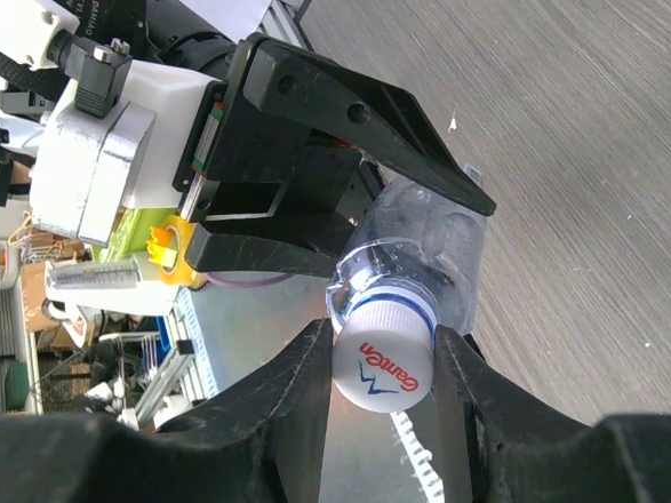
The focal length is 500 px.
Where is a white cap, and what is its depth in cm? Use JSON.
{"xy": [384, 342], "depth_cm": 13.5}
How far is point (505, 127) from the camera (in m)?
0.445
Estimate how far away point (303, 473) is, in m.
0.098
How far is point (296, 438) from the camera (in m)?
0.092
